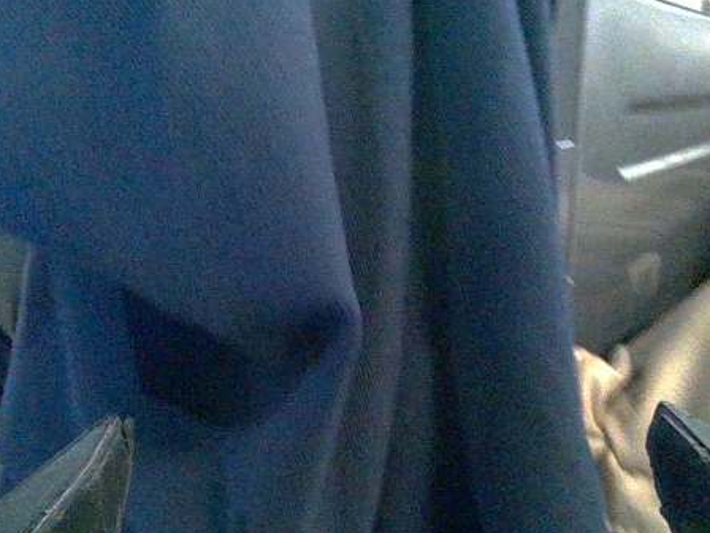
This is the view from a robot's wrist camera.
Query: Say the depth of the point at 38,500. Answer in mm. Just the number.
Result: 74
Query: Say the depth of the point at 217,42. Answer in mm. Just the number.
Result: 101
Query: Say the depth of the point at 501,141. Answer in mm. Just the number.
Result: 139
Query: Say the depth of the point at 233,89. Answer in mm. Just the number.
Result: 102
Query: Say the depth of the point at 249,46. Answer in mm. Just the number.
Result: 103
